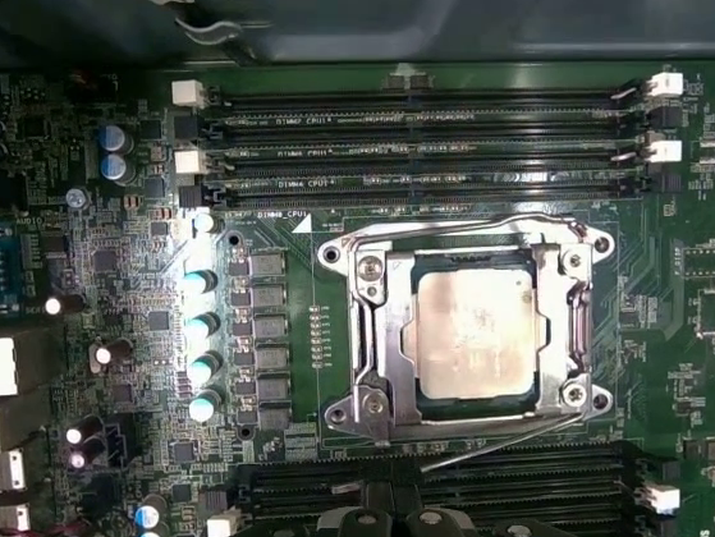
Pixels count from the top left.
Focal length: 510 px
Measured from the camera, the farther of the point at (x=535, y=473) and the point at (x=496, y=31) is the point at (x=535, y=473).
A straight line from the point at (x=599, y=24) to the point at (x=655, y=365) would be 4.7 in long.
Measured from the camera, the point at (x=301, y=322) is 6.9 in away.
